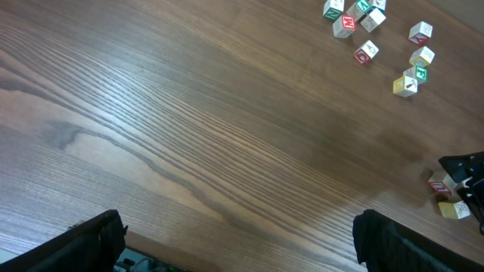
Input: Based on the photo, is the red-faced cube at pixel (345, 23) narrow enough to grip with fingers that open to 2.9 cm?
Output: No
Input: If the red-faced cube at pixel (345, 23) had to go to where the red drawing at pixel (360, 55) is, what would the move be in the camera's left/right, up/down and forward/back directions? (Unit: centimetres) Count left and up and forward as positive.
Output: -3.5, -5.9, 1.1
